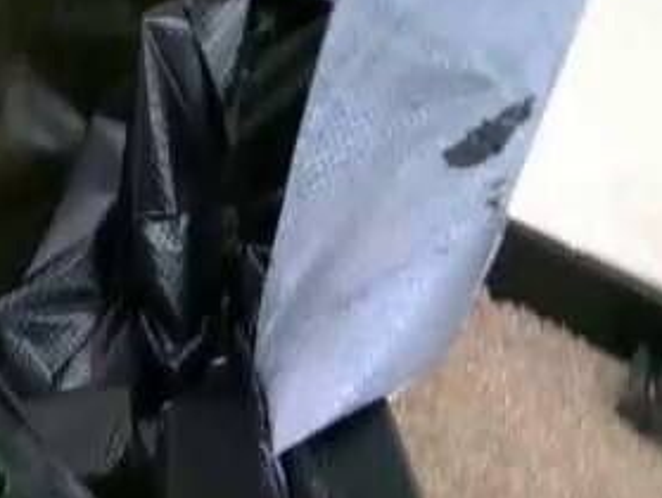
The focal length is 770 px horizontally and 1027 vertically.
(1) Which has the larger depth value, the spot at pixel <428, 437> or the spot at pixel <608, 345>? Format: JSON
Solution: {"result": "spot at pixel <608, 345>"}
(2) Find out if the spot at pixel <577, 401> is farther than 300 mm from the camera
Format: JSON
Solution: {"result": true}
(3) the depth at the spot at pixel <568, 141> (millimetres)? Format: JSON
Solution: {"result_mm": 549}
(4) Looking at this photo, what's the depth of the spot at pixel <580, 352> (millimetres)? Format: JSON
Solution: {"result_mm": 592}
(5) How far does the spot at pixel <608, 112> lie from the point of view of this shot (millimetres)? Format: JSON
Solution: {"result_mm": 536}
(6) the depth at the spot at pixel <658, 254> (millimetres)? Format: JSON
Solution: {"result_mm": 571}
